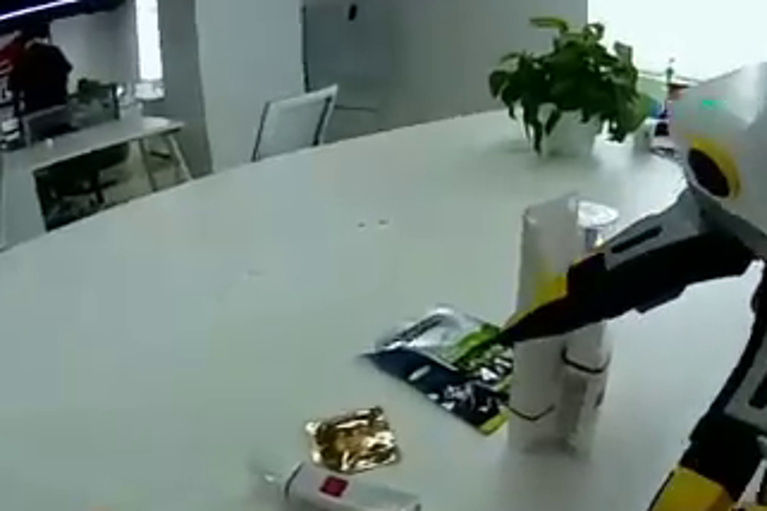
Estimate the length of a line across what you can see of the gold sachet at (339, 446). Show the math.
Actual span ≈ 6.2 cm
Edges: (311, 455), (389, 431)
Span in pixels = √((389 − 311)² + (455 − 431)²) = 82 px
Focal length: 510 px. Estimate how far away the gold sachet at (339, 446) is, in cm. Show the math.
Distance from the camera = focal length × actual span / span in pixels = 510 × 6.2 / 82 = 38.6 cm
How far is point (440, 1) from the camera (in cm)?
274.6
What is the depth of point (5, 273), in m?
0.672
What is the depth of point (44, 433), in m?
0.355
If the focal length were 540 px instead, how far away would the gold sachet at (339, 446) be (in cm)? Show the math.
Distance from the camera = focal length × actual span / span in pixels = 540 × 6.2 / 82 = 40.8 cm
